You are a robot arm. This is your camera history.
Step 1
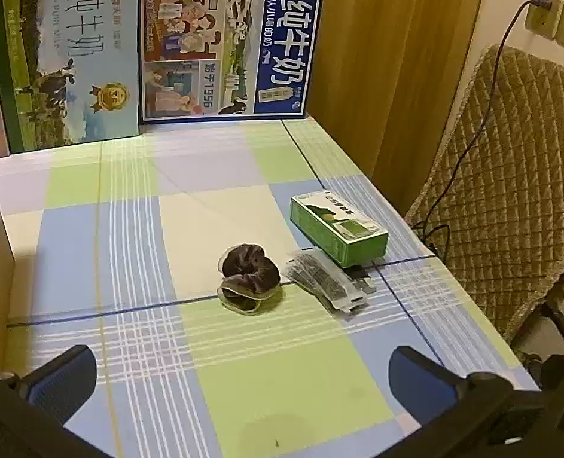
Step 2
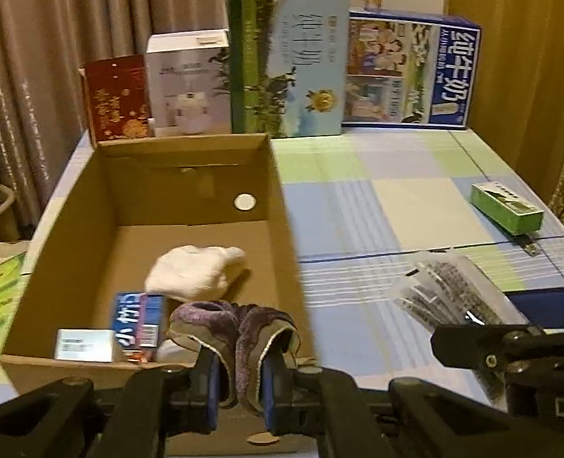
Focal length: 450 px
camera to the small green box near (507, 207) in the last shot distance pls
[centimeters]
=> 57.7 centimetres
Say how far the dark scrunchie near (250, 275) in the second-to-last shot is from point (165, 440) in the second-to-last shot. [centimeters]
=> 17.1 centimetres
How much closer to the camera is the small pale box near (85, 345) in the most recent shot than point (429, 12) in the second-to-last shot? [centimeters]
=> 58.6 centimetres
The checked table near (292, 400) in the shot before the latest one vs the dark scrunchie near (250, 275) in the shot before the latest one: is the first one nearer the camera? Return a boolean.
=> true
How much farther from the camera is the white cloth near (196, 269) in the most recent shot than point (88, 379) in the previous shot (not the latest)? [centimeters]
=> 32.8 centimetres
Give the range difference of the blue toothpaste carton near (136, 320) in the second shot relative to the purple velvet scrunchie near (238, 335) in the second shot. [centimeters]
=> 26.4 centimetres
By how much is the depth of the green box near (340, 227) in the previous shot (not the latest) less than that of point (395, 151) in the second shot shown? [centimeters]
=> 31.6 centimetres
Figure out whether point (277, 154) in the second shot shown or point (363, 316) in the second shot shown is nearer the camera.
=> point (363, 316) in the second shot shown
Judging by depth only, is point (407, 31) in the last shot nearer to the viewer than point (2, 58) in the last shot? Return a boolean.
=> true
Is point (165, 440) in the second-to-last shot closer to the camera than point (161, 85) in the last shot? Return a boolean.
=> true
